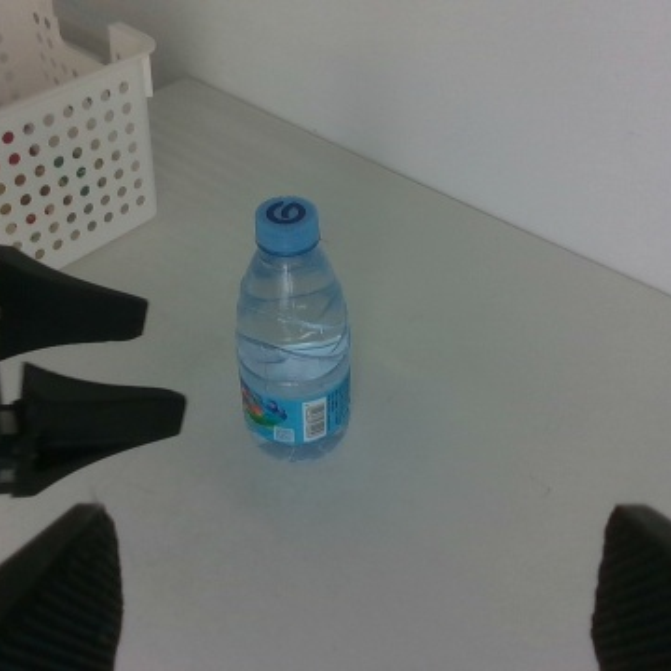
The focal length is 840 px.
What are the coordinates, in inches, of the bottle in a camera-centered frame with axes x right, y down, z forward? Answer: (-0.5, -0.5, 17.0)
